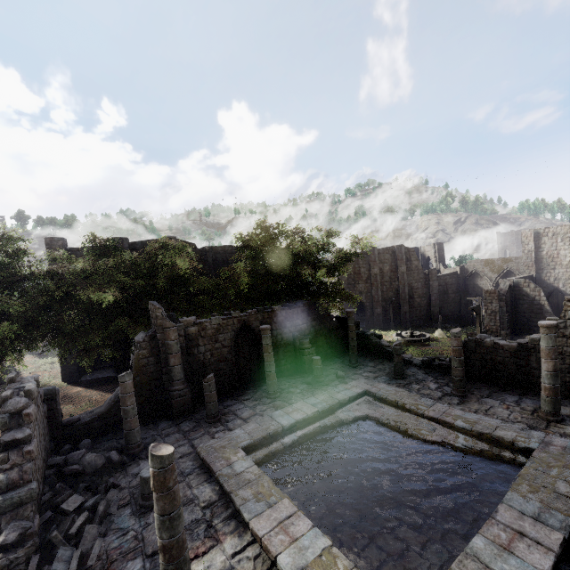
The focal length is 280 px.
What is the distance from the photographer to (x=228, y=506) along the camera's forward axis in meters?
8.61

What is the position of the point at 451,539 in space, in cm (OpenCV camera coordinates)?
(425, 650, 729)

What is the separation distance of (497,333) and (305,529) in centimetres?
3014

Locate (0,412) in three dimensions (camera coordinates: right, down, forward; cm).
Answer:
(-800, 359, 802)

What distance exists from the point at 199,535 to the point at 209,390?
6.38 m

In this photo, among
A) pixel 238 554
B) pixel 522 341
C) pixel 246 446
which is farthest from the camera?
pixel 522 341

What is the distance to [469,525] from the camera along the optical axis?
24.9ft

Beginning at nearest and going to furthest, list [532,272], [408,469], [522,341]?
[408,469], [522,341], [532,272]

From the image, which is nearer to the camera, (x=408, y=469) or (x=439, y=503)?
(x=439, y=503)

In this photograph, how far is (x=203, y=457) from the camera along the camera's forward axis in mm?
10750

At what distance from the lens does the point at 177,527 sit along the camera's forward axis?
6066 millimetres

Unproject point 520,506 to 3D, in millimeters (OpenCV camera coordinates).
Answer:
(6070, 5703, 7344)

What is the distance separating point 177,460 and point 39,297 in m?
11.2

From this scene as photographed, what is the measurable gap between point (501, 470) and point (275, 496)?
24.8 feet

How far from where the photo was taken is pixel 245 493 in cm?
862

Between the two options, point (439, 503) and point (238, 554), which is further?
point (439, 503)

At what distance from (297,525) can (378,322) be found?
123 feet

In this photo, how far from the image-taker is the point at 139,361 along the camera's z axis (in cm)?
1426

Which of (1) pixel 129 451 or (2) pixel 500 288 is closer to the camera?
(1) pixel 129 451

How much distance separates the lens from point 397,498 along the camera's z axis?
8703 millimetres

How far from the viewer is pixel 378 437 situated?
39.0 feet

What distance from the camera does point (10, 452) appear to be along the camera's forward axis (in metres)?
7.64

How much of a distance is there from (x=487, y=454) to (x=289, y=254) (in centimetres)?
1449
